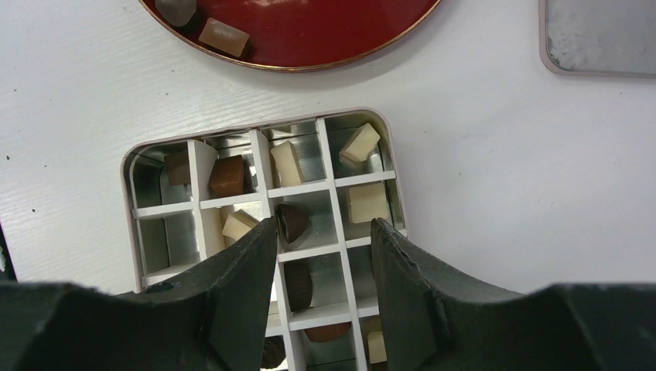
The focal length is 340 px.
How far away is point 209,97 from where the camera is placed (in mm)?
280

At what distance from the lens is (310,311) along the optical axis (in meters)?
0.245

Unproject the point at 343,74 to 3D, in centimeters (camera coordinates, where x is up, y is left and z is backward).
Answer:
(9.5, -1.4, -28.2)

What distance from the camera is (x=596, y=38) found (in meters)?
0.282

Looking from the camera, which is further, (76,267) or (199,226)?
(76,267)

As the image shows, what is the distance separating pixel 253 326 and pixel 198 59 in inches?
9.87

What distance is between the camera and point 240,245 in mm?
108

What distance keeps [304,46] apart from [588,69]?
24.0 cm

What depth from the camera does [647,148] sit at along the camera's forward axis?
27.9 centimetres

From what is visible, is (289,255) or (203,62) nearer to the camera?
(289,255)

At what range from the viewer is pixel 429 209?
274 mm

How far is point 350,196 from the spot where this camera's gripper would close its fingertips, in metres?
0.105

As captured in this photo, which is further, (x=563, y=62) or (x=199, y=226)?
(x=563, y=62)

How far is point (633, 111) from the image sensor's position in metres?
0.281

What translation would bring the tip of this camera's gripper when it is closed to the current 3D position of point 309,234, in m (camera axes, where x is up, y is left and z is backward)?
(-0.021, 0.011, -0.116)

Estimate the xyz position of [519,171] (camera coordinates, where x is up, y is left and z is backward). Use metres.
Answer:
(0.013, -0.161, -0.277)

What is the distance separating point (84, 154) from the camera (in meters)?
0.275

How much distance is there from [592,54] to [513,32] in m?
0.068

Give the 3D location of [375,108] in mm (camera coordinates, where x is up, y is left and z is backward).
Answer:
(65, -41, -280)

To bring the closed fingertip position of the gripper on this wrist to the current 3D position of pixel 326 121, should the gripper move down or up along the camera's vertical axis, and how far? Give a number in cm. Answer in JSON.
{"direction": "up", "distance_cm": 6.4}

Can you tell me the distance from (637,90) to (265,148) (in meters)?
0.316

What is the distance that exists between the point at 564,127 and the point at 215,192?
0.288 meters

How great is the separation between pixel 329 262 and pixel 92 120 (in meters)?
0.230

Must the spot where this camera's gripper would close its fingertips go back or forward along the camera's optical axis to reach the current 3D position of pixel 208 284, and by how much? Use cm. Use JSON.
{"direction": "back", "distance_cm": 7.4}

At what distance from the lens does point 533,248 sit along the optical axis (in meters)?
0.272
